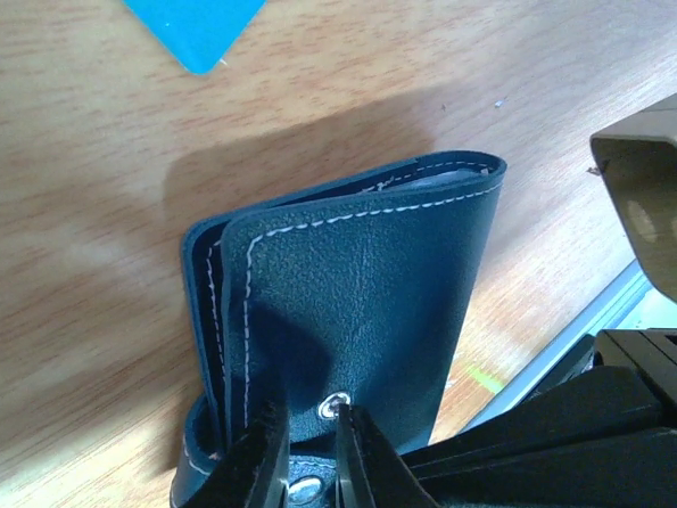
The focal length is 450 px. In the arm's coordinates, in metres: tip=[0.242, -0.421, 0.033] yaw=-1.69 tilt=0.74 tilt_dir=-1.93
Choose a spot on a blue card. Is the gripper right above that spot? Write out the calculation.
Blue card: pixel (197, 29)
Where the gripper would land: (301, 416)
Gap right in the image: about -0.006 m
Gap up in the image: about 0.074 m
Image right, in the arm's axes = (cos(yaw), sin(yaw)) = (cos(-1.69), sin(-1.69)) = (-0.119, -0.993)
Image up, in the arm's axes = (-sin(yaw), cos(yaw)) = (0.993, -0.119)
Move = gap right * image right + gap up * image up = -0.006 * (-0.119, -0.993) + 0.074 * (0.993, -0.119) = (0.074, -0.003) m
New position = tip + move = (0.242, -0.421) + (0.074, -0.003) = (0.316, -0.424) m
Distance to move = sqrt(0.074^2 + (-0.003)^2) = 0.074 m
Lined up (within 0.02 m)? 0.074 >= 0.02, so no
